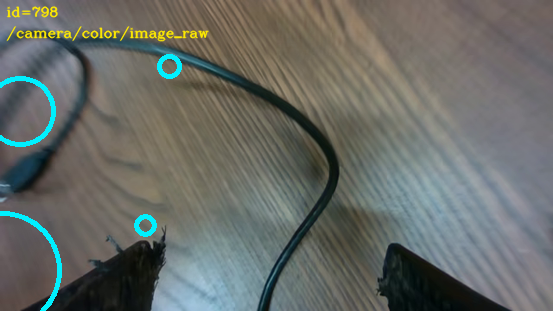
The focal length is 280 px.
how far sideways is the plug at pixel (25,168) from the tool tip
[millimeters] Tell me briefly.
Looks like 181 millimetres left.
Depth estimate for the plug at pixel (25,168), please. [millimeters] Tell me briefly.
201 millimetres from the camera.
